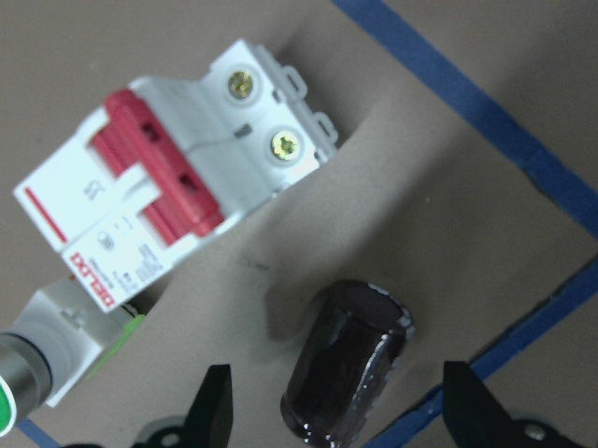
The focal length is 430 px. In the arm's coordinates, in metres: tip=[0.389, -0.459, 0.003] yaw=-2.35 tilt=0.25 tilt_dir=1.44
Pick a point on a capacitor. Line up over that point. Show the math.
Capacitor: at (346, 365)
Spot straight below the gripper: (335, 380)
Gap right in the picture ~ 0.006 m
Gap up in the picture ~ 0.020 m
Picture right, in the arm's axes = (cos(yaw), sin(yaw)) = (cos(-2.35), sin(-2.35)) = (-0.703, -0.711)
Picture up, in the arm's axes = (-sin(yaw), cos(yaw)) = (0.711, -0.703)
Move = gap right * picture right + gap up * picture up = 0.006 * (-0.703, -0.711) + 0.020 * (0.711, -0.703) = (0.010, -0.018) m
Goal = tip + move = (0.389, -0.459) + (0.010, -0.018) = (0.399, -0.477) m
Length of the move = sqrt(0.010**2 + (-0.018)**2) = 0.021 m
Already lined up (within 0.02 m)? 0.021 >= 0.02, so no
